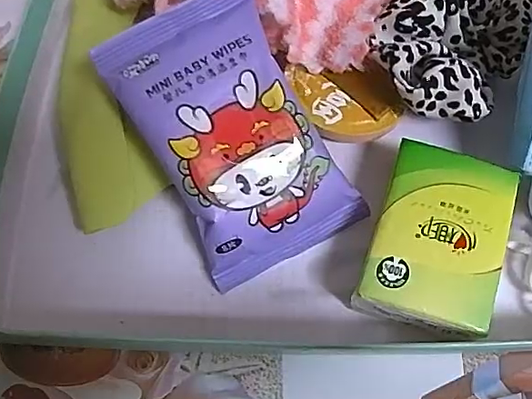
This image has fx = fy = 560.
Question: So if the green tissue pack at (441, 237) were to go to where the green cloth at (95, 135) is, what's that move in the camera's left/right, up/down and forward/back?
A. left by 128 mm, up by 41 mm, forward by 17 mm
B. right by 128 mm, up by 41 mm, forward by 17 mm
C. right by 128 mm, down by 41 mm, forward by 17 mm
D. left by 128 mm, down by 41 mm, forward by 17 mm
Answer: A. left by 128 mm, up by 41 mm, forward by 17 mm

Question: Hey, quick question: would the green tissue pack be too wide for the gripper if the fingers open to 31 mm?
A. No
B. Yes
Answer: B. Yes

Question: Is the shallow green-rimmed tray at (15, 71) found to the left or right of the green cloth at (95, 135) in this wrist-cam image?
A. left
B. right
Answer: A. left

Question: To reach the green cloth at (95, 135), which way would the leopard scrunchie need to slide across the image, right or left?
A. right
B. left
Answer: B. left

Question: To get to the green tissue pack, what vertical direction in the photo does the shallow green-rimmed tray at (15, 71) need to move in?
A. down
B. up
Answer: A. down

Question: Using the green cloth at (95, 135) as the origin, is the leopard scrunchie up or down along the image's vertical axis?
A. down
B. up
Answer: B. up

